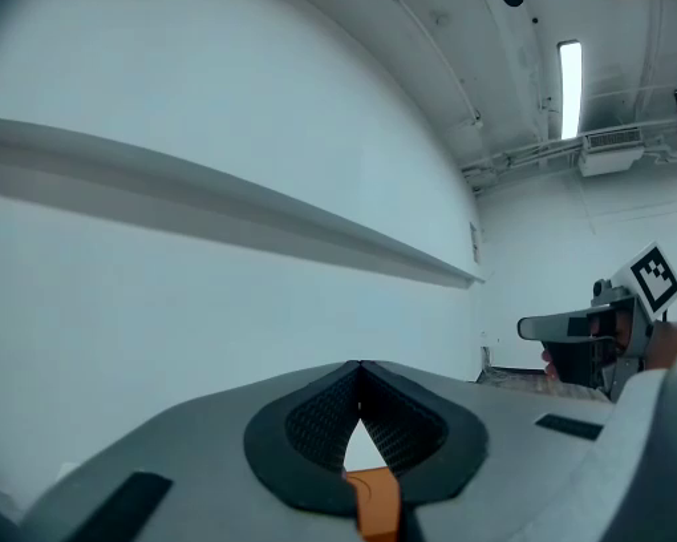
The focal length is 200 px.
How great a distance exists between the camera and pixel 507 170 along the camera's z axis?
2328mm

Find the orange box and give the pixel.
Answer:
(378, 501)

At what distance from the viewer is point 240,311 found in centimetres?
62.6

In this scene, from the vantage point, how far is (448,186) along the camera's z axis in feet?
5.890

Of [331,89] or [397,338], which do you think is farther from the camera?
[397,338]

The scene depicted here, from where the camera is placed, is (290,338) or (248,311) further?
(290,338)

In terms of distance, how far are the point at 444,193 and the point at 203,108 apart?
1.885m

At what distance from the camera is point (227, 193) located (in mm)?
589

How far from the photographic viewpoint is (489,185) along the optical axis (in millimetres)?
2635

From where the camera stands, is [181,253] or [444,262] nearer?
[181,253]

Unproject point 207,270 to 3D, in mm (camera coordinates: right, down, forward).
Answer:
(-405, 0, 571)

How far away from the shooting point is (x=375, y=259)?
111.5 centimetres

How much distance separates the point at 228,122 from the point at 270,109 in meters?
0.175

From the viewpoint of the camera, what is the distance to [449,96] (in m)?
1.430

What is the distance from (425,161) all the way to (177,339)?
1.899 meters

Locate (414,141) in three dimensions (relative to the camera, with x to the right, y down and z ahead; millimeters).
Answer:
(598, -1046, 1360)

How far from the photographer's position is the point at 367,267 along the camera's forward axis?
1.059 metres

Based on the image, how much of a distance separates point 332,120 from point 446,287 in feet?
5.690
